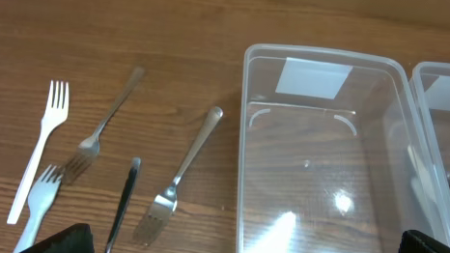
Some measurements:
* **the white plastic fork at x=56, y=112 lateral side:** left
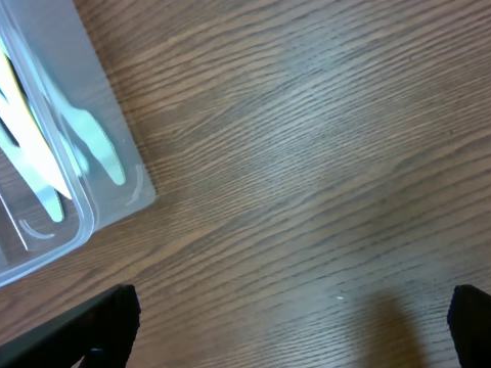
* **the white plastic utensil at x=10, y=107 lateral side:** left
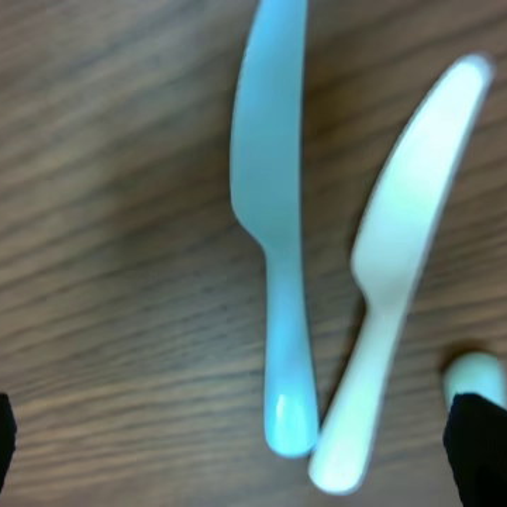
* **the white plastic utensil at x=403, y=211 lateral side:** right
